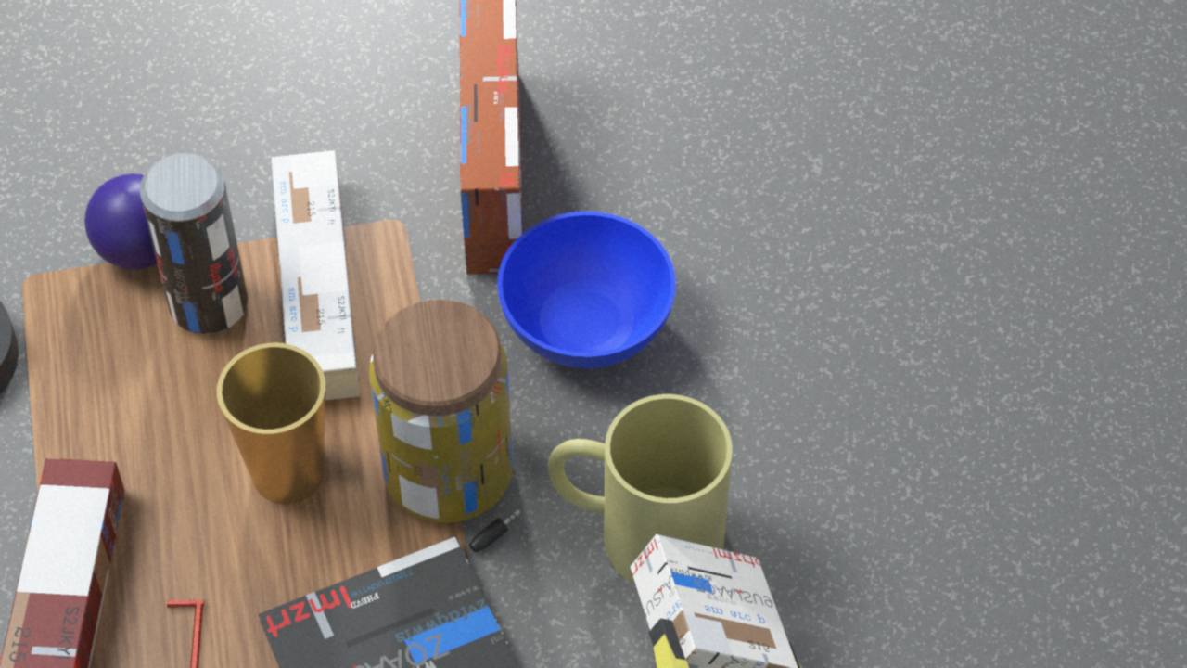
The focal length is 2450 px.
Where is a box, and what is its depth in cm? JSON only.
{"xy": [490, 133], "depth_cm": 160.6}
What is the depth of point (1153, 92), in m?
1.749
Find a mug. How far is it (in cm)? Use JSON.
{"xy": [656, 465], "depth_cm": 153.6}
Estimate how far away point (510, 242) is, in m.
1.629
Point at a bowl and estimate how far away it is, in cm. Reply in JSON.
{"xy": [586, 289], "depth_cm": 164.6}
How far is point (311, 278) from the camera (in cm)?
161.1
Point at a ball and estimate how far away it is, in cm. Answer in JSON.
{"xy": [120, 224], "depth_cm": 161.0}
